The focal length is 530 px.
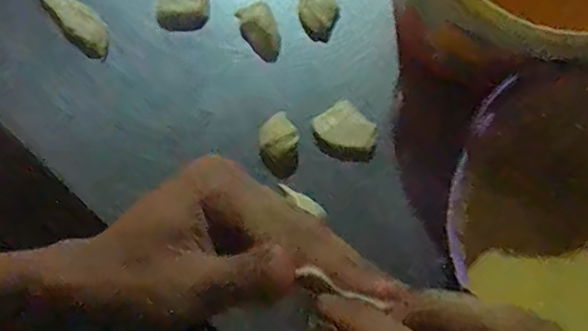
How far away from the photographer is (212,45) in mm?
567

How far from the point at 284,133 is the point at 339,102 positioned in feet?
0.253

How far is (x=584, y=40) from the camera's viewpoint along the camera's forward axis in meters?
0.425

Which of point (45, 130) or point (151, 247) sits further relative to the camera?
point (45, 130)

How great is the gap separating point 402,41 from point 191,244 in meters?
0.427

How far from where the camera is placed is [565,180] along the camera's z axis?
0.563 metres

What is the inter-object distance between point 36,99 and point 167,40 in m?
0.151

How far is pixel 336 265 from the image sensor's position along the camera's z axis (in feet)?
0.707

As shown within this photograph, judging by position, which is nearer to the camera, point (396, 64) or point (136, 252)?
point (136, 252)

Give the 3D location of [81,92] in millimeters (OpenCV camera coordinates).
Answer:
(-230, -79, 554)

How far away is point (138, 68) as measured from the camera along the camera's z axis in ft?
1.840

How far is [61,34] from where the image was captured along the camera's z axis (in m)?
0.541

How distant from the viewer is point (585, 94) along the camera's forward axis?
1.775 feet

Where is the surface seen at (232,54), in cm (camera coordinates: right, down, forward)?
(-6.8, -12.1, 56.9)

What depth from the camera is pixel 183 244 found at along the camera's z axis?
0.222 m

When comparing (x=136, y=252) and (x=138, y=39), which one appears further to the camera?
(x=138, y=39)

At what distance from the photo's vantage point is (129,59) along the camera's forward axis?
0.560 meters

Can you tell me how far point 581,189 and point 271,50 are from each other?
35.1cm

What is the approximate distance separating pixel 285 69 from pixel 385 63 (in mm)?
109

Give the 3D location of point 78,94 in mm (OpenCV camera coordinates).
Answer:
(-234, -76, 553)

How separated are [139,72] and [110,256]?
0.369 metres
